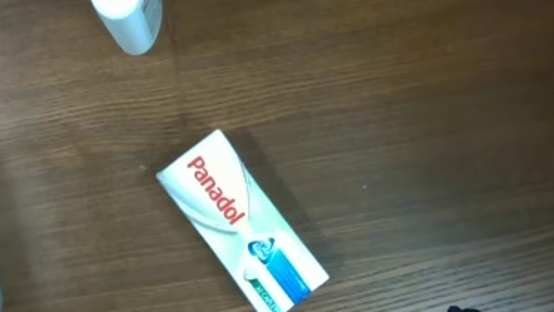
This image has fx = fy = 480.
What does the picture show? A Panadol box lies on a dark brown wood-grain surface, with part of a white container at the top left.
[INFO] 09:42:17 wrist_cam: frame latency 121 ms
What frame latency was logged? The logged frame latency was 121 ms.
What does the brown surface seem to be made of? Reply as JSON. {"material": "wood"}
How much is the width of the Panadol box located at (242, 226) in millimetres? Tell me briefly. Best guess: 48 millimeters.
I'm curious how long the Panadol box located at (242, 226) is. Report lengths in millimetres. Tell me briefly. It's about 119 millimeters long.
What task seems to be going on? No action is clearly under way, but the camera may be lining up to pick up one of the items.
